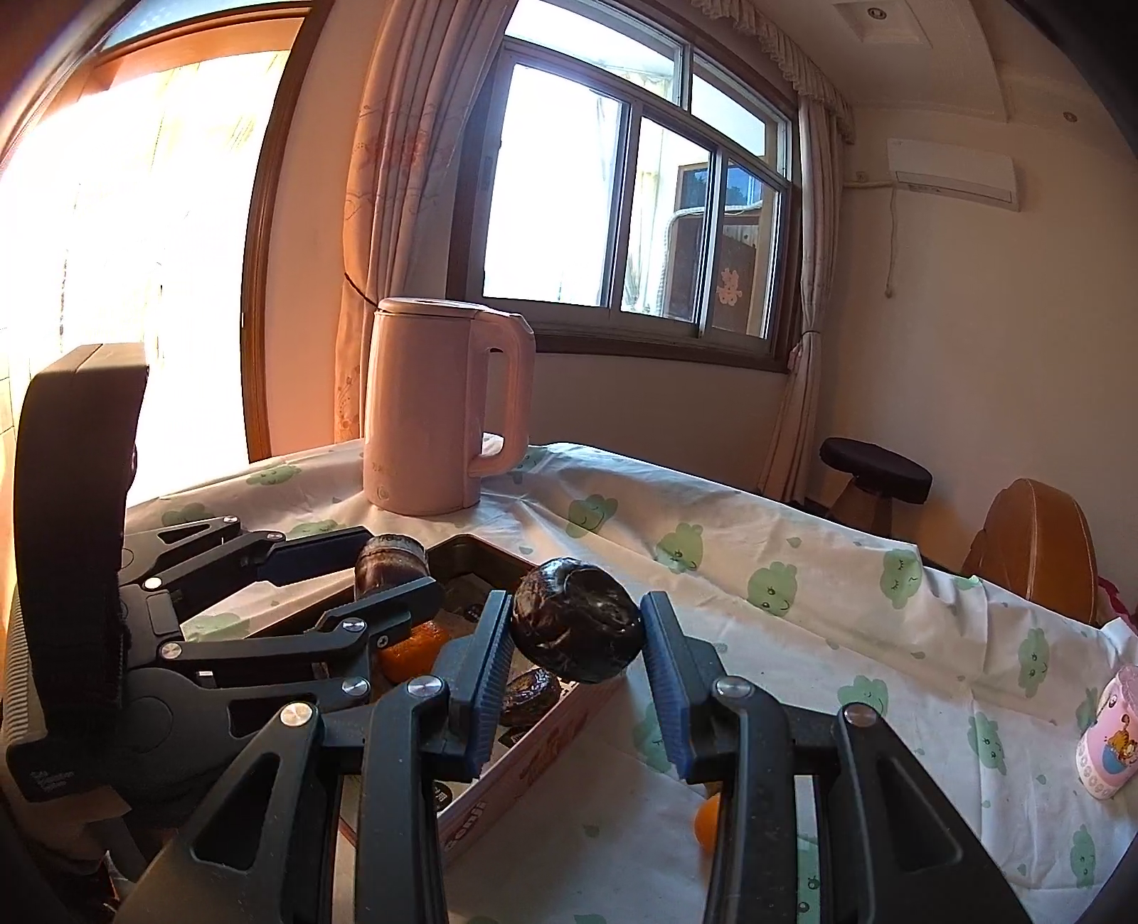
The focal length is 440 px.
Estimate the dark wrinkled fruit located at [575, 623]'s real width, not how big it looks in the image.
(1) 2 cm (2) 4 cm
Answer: (2)
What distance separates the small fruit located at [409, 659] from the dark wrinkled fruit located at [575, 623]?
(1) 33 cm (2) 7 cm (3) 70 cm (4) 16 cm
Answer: (4)
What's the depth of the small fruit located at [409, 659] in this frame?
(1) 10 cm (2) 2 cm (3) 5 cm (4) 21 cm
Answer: (4)
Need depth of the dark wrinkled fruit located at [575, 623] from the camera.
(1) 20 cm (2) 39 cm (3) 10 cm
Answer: (3)
